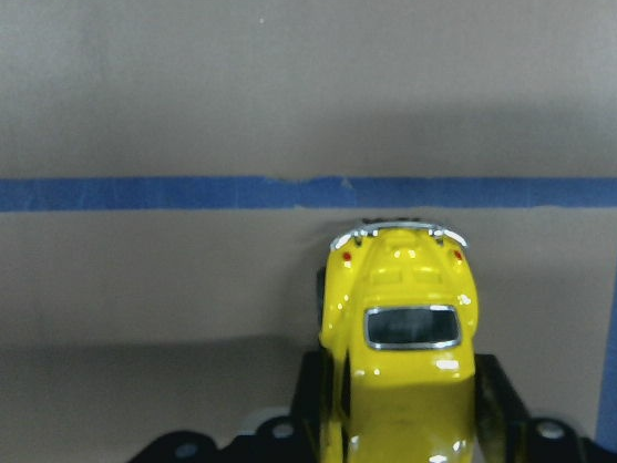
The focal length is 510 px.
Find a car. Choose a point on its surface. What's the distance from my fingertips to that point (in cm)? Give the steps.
Where the fingertips would meet: pixel (397, 383), depth: about 16.0 cm
Car: pixel (397, 294), depth: about 13.6 cm
Forward = object depth - fingertip depth = 13.6 - 16.0 = -2.4 cm
Right of the fingertips: about -0.2 cm
Down from the fingertips: about -3.2 cm
Straight-line distance = sqrt(forward^2 + right^2 + down^2) = sqrt((-2.4)^2 + (-0.2)^2 + (-3.2)^2) = 4.0 cm
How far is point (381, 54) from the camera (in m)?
0.151
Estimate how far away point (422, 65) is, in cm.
15.3
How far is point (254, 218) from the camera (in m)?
0.160
